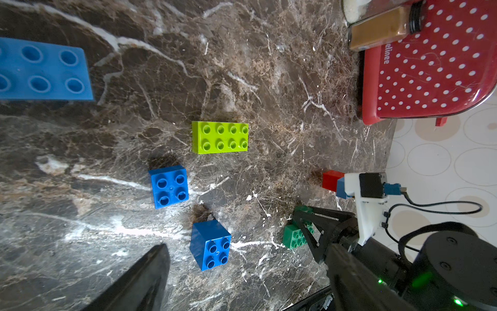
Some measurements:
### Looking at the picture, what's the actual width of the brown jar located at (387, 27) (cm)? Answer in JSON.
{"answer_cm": 4.9}

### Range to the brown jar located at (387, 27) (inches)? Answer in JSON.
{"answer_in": 11.9}

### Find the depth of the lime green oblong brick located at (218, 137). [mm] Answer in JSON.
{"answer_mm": 189}

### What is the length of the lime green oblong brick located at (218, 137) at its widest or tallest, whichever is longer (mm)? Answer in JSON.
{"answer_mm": 65}

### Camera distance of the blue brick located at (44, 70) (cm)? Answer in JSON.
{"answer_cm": 10.9}

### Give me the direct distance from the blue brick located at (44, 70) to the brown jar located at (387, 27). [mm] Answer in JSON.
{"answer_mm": 448}

